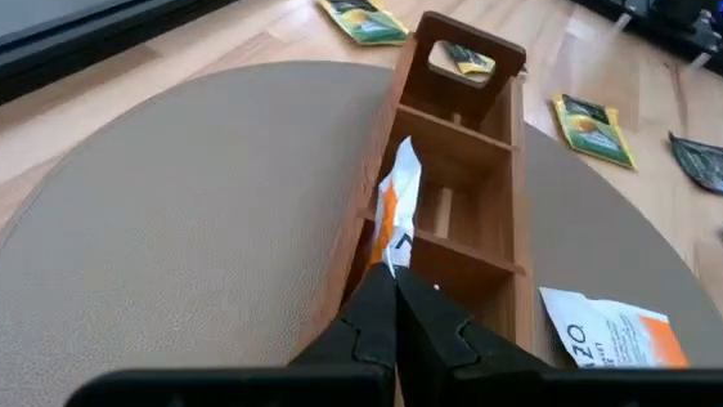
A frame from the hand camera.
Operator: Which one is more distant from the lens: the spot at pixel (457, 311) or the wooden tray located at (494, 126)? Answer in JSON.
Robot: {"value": "wooden tray located at (494, 126)"}
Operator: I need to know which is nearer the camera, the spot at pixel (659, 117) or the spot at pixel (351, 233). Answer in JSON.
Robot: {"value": "spot at pixel (351, 233)"}
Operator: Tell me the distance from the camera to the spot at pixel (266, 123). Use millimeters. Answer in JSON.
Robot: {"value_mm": 249}
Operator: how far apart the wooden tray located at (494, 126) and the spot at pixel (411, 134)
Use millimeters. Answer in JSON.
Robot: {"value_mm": 69}
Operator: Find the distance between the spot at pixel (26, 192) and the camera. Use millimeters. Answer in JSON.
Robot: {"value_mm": 179}
